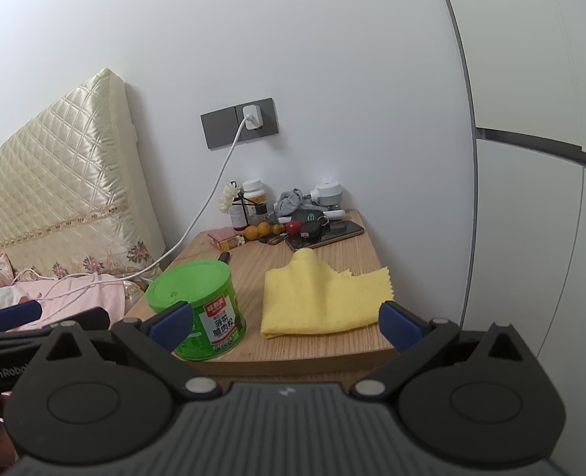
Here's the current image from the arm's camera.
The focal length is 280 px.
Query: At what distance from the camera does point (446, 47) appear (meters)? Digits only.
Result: 0.45
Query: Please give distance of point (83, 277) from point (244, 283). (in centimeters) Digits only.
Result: 47
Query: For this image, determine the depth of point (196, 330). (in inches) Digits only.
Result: 10
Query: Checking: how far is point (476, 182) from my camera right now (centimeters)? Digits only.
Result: 56
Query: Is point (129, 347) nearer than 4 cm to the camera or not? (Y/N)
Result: N.
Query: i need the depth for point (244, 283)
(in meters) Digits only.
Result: 0.41
